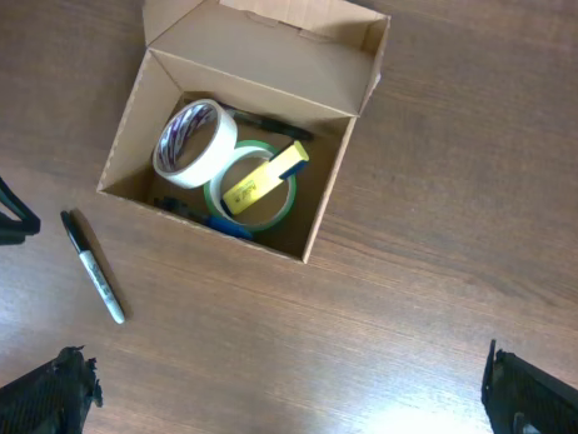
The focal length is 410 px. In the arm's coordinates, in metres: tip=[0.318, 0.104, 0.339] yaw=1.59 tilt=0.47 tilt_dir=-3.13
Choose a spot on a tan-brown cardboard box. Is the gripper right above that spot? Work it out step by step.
Tan-brown cardboard box: at (282, 56)
Where the gripper would land: (290, 270)
Offset right in the picture ≈ -0.010 m
Offset up in the picture ≈ 0.208 m
Picture right, in the arm's axes = (cos(yaw), sin(yaw)) = (cos(1.59), sin(1.59)) = (-0.019, 1.000)
Picture up, in the arm's axes = (-sin(yaw), cos(yaw)) = (-1.000, -0.019)
Move = offset right × picture right + offset up × picture up = -0.010 × (-0.019, 1.000) + 0.208 × (-1.000, -0.019) = (-0.208, -0.014) m
Goal = tip + move = (0.318, 0.104) + (-0.208, -0.014) = (0.110, 0.090) m
Distance to move = √((-0.208)² + (-0.014)²) = 0.208 m
Lined up (within 0.02 m)? 0.208 ≥ 0.02, so no
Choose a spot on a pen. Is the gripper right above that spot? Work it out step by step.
Pen: at (73, 229)
Where the gripper would land: (290, 270)
Offset right in the picture ≈ -0.238 m
Offset up in the picture ≈ 0.043 m
Picture right, in the arm's axes = (cos(yaw), sin(yaw)) = (cos(1.59), sin(1.59)) = (-0.019, 1.000)
Picture up, in the arm's axes = (-sin(yaw), cos(yaw)) = (-1.000, -0.019)
Move = offset right × picture right + offset up × picture up = -0.238 × (-0.019, 1.000) + 0.043 × (-1.000, -0.019) = (-0.038, -0.239) m
Goal = tip + move = (0.318, 0.104) + (-0.038, -0.239) = (0.280, -0.135) m
Distance to move = √((-0.038)² + (-0.239)²) = 0.242 m
Lined up (within 0.02 m)? 0.242 ≥ 0.02, so no
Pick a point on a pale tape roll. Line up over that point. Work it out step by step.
Pale tape roll: at (203, 111)
Where the gripper would land: (290, 270)
Offset right in the picture ≈ -0.092 m
Offset up in the picture ≈ 0.165 m
Picture right, in the arm's axes = (cos(yaw), sin(yaw)) = (cos(1.59), sin(1.59)) = (-0.019, 1.000)
Picture up, in the arm's axes = (-sin(yaw), cos(yaw)) = (-1.000, -0.019)
Move = offset right × picture right + offset up × picture up = -0.092 × (-0.019, 1.000) + 0.165 × (-1.000, -0.019) = (-0.163, -0.095) m
Goal = tip + move = (0.318, 0.104) + (-0.163, -0.095) = (0.155, 0.009) m
Distance to move = √((-0.163)² + (-0.095)²) = 0.189 m
Lined up to begin with (within 0.02 m)? 0.189 ≥ 0.02, so no
